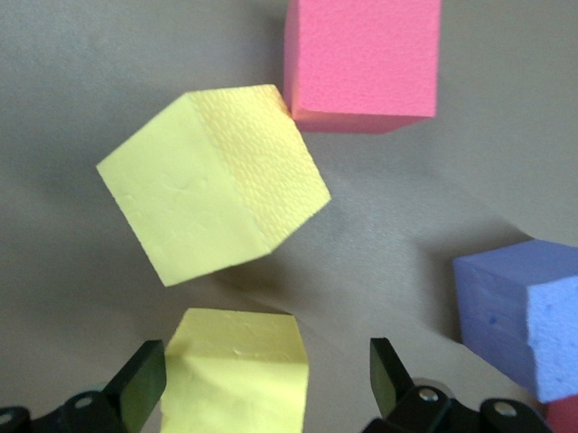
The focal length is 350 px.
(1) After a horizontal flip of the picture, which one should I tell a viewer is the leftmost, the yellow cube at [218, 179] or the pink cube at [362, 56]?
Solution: the pink cube
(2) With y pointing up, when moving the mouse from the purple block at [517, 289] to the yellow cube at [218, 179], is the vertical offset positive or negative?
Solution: positive
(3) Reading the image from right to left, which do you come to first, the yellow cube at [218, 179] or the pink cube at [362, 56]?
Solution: the pink cube
